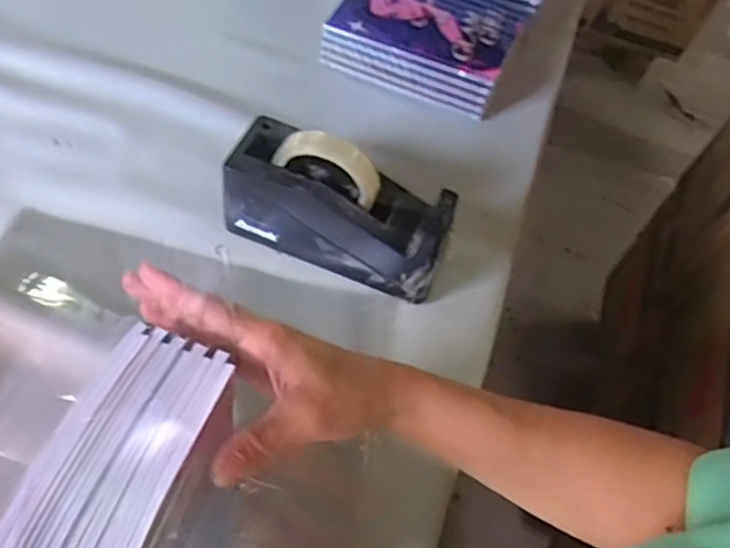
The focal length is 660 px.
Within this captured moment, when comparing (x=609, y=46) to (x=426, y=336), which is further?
(x=609, y=46)

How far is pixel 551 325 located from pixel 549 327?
0.035 feet

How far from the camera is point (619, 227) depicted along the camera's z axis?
1.809 metres

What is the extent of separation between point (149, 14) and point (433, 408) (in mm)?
634

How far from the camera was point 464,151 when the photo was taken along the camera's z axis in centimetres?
75.4

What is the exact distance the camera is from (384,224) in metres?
0.570

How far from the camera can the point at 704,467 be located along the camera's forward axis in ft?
1.160

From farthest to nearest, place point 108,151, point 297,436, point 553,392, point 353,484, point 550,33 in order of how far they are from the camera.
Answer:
point 553,392 > point 550,33 > point 108,151 > point 353,484 > point 297,436

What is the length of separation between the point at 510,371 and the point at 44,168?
1132 mm

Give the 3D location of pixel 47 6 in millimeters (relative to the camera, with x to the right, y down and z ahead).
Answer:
(-373, -313, 745)

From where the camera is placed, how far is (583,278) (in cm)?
165.2

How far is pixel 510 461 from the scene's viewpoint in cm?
37.1

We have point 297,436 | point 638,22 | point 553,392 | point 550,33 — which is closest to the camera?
point 297,436

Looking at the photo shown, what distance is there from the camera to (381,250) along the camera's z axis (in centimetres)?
56.9

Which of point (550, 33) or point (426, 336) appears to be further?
point (550, 33)

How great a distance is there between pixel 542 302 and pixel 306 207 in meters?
1.156

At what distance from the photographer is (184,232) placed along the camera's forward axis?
0.612 metres

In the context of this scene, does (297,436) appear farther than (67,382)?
No

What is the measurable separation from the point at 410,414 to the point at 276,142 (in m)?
0.308

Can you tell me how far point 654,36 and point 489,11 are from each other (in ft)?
4.705

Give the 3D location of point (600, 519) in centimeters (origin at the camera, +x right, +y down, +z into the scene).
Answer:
(12.7, 13.5, 37.3)

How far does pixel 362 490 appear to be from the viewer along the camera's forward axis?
498 millimetres

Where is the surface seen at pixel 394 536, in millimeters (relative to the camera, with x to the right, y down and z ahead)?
(20, 191, 478)
